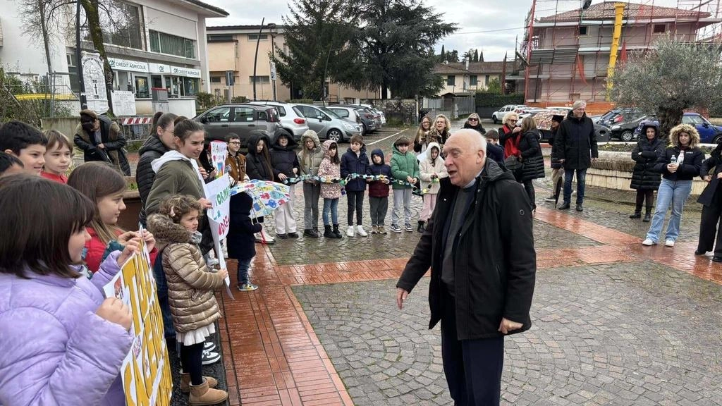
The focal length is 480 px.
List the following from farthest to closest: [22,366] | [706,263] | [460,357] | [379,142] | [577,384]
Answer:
[379,142], [706,263], [577,384], [460,357], [22,366]

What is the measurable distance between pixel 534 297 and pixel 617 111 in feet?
71.3

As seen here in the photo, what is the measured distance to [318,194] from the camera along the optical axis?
313 inches

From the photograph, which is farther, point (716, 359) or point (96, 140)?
point (96, 140)

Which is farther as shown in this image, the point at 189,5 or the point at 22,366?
the point at 189,5

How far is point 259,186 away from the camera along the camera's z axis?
6.23 meters

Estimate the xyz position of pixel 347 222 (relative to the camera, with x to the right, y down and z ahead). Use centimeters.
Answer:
(-23, 34, 837)

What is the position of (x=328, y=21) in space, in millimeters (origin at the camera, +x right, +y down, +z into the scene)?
(-2576, -14267, 37531)

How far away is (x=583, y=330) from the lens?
471 cm

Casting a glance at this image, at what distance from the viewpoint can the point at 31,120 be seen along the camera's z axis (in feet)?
39.9

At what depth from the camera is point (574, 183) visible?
1279 centimetres

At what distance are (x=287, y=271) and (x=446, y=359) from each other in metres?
3.48

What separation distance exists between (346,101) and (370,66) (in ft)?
24.5

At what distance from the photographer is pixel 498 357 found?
9.50ft

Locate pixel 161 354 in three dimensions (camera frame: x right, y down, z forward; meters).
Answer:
(-1.10, 0.84, 2.65)

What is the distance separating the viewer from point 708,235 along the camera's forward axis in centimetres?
697

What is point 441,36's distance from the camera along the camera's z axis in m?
39.7

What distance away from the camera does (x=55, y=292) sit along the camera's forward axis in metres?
1.68

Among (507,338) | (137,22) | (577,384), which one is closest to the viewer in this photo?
(577,384)

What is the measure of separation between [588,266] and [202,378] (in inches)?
209

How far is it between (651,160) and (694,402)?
631 centimetres

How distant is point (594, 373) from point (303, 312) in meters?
2.77
